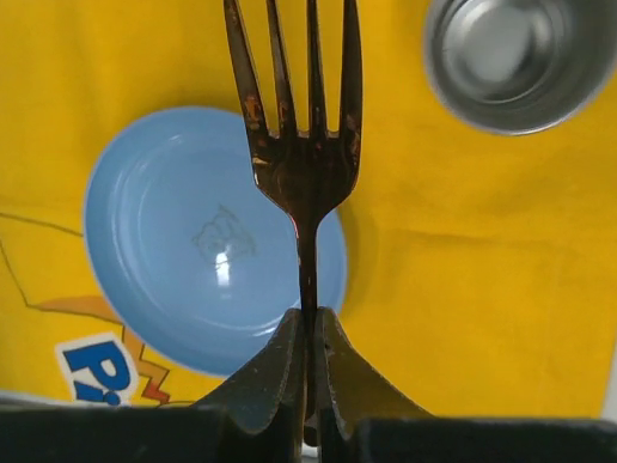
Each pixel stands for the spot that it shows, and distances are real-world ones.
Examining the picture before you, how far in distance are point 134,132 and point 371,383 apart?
10.95 inches

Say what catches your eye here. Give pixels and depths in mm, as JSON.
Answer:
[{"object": "plate", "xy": [179, 247], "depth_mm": 358}, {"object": "cup", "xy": [524, 37], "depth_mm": 254}, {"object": "fork", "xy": [299, 163], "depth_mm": 121}]

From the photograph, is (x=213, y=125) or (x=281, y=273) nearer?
(x=213, y=125)

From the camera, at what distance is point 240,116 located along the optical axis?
29.2 centimetres

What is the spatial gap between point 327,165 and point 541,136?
200 millimetres

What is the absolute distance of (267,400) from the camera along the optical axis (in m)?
0.078

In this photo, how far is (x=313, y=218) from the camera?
0.402 feet

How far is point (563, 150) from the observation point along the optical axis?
0.876ft

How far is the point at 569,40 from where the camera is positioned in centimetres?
24.4

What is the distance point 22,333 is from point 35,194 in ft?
0.481

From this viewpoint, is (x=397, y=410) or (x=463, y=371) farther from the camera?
(x=463, y=371)

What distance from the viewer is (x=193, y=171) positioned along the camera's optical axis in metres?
0.333

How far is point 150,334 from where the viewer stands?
368 mm

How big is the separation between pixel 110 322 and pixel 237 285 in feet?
0.439

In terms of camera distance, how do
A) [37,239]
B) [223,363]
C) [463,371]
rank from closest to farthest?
1. [463,371]
2. [223,363]
3. [37,239]

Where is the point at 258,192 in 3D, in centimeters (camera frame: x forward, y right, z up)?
(32.5, -3.4, 2.7)

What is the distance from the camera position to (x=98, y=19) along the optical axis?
1.054 feet

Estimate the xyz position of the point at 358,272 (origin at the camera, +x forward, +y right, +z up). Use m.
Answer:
(0.327, 0.035, -0.029)
